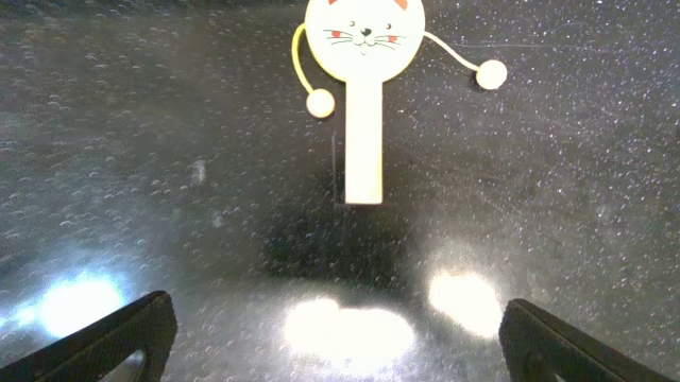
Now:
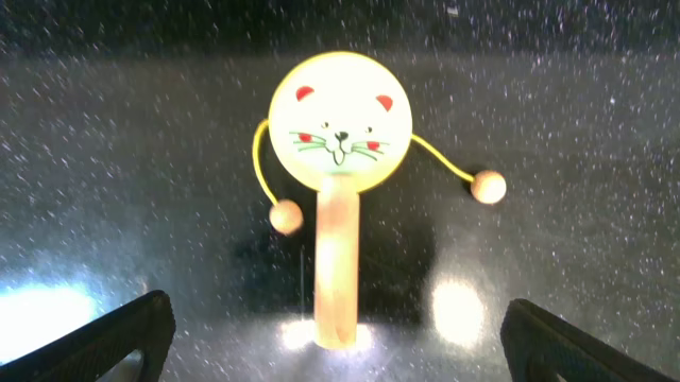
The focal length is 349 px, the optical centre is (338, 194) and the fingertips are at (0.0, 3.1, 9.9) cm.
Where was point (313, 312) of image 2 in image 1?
[344, 183]
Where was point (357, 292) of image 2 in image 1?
[382, 163]
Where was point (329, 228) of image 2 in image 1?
[357, 109]
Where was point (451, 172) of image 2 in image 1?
[459, 65]
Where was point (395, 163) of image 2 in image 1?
[412, 54]
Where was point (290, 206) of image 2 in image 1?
[324, 93]
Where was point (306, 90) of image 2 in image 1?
out of view
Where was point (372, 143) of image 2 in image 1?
[391, 37]
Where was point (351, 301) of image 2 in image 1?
[376, 166]
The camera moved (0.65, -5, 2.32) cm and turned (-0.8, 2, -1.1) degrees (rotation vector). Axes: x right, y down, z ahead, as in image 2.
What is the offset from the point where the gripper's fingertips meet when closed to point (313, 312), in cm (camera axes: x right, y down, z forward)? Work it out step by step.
Same point in image 1: (344, 183)
Lens distortion: small
Corrected for the turn = (344, 183) rotated by (0.8, -2, 1.1) degrees = (332, 178)
Shift in y = 178 − 312 = -134 px
Pixels from centre = 178 − 194 = -16 px
Depth = (focal length × move down − pixels from centre × move ahead) / shift = (349 × (-5) − (-16) × 2.32) / (-134) = (-1745 − (-37.12)) / (-134) = -1707.88 / (-134) = 12.7 cm
Right of the camera = (x − centre x) × depth / focal length = (313 − 338) × 12.7 / 349 = -0.9 cm
Down from the camera = (y − centre y) × depth / focal length = (312 − 194) × 12.7 / 349 = 4.3 cm
From the fingertips = (right, down, depth) − fingertips = (-0.9, 4.3, 12.7) − (0.0, 3.1, 9.9) = (-0.9, 1.2, 2.8) cm
Between the fingers? no
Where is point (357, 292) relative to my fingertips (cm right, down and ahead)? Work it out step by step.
Same point in image 1: (382, 163)
Lens distortion: small
Corrected for the turn = (382, 163) rotated by (0.8, -2, 1.1) degrees = (370, 159)
Shift in y = 159 − 292 = -133 px
Pixels from centre = 159 − 194 = -35 px
Depth = (focal length × move down − pixels from centre × move ahead) / shift = (349 × (-5) − (-35) × 2.32) / (-133) = (-1745 − (-81.2)) / (-133) = -1663.8 / (-133) = 12.5 cm
Right of the camera = (x − centre x) × depth / focal length = (357 − 338) × 12.5 / 349 = 0.7 cm
Down from the camera = (y − centre y) × depth / focal length = (292 − 194) × 12.5 / 349 = 3.5 cm
From the fingertips = (right, down, depth) − fingertips = (0.7, 3.5, 12.5) − (0.0, 3.1, 9.9) = (0.7, 0.4, 2.6) cm
Between the fingers? no
